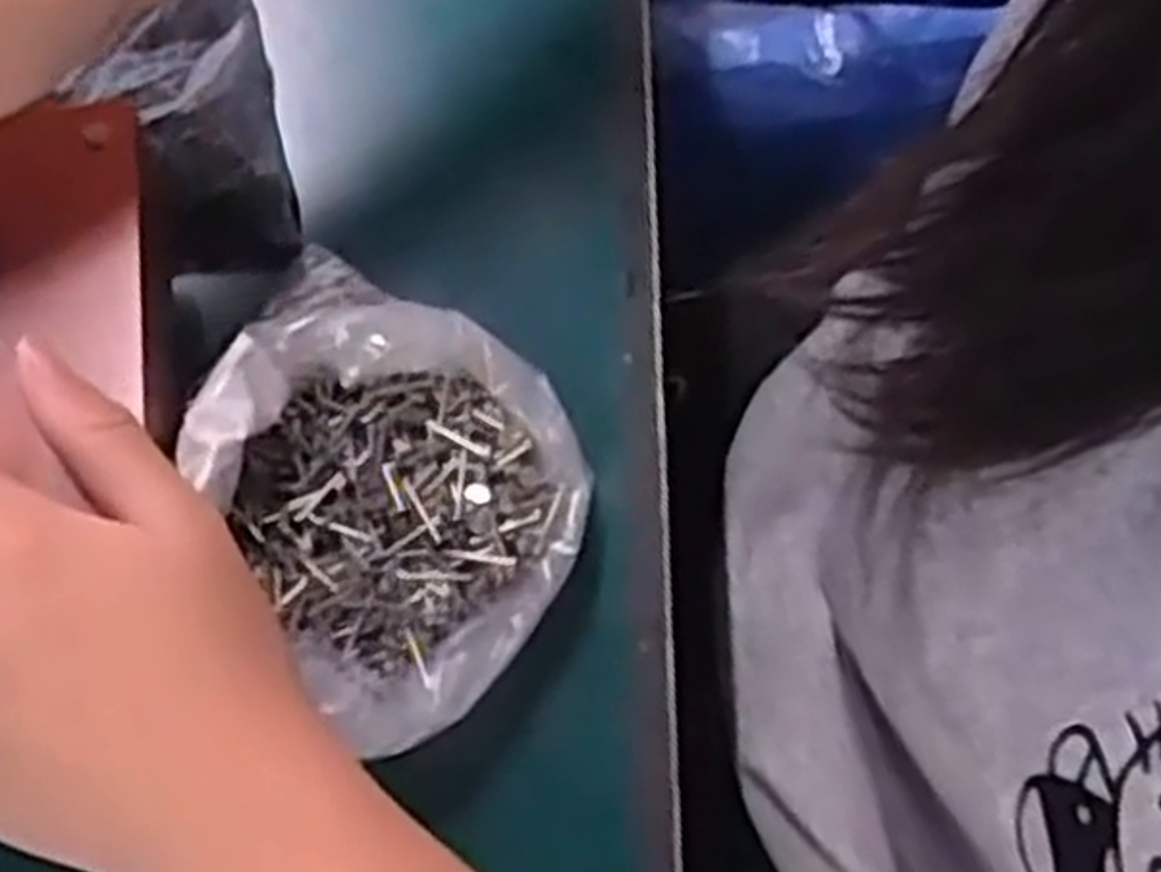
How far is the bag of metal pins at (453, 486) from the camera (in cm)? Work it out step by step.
Opposite edges: (211, 367), (532, 637)
Actual size ≈ 10.7 cm
Size in pixels = sqrt((532 - 211)^2 + (637 - 367)^2) = 419 px
Focal length ≈ 1430 px
Depth = focal length * actual size / size in pixels = 1430 * 10.7 / 419 = 36.5 cm
